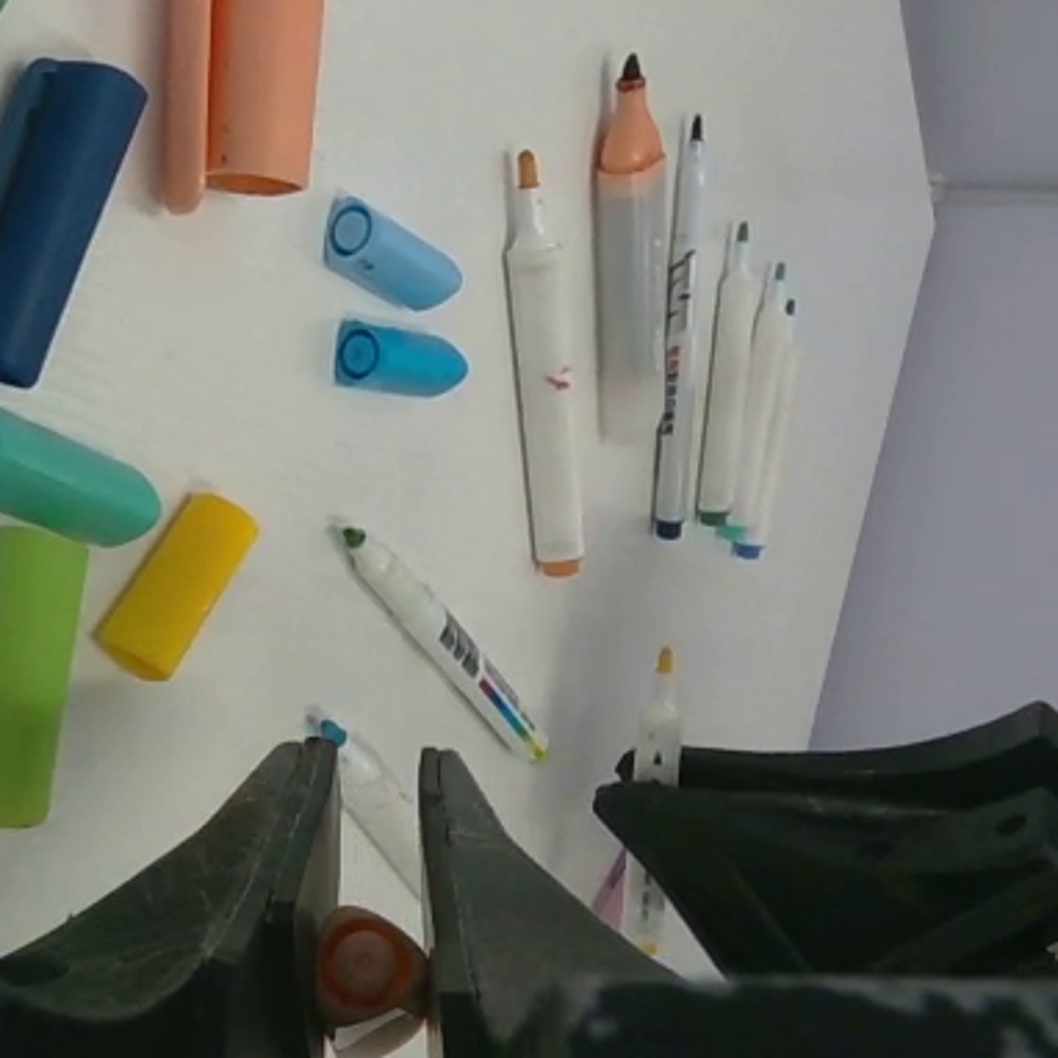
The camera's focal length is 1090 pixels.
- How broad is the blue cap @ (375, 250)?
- Edge to edge, the blue cap @ (375, 250) spans 1.3 centimetres.
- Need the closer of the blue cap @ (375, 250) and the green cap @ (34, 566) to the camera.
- Between the blue cap @ (375, 250) and the green cap @ (34, 566), the lens is nearest to the green cap.
